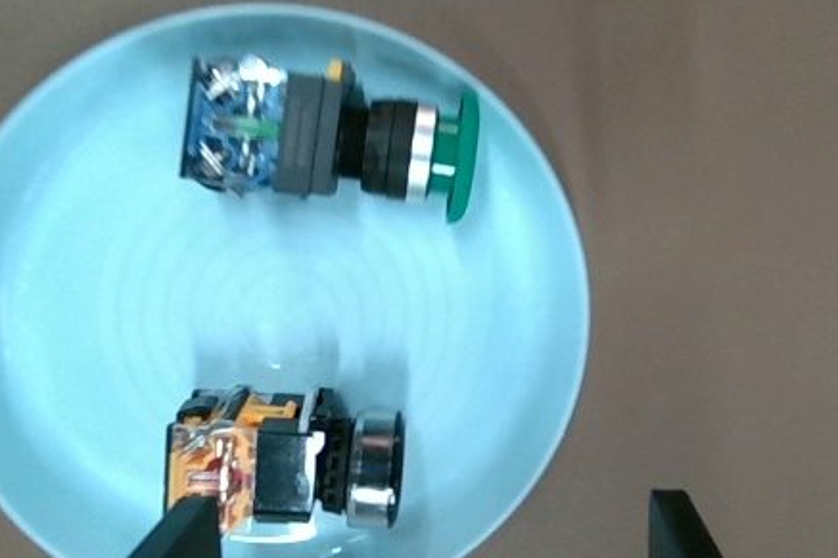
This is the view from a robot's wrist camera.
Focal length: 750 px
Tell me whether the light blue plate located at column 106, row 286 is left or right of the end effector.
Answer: left
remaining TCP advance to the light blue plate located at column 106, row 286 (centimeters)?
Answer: 6.3 centimeters
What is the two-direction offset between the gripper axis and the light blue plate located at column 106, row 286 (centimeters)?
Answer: 10.5 centimeters left, 3.9 centimeters up
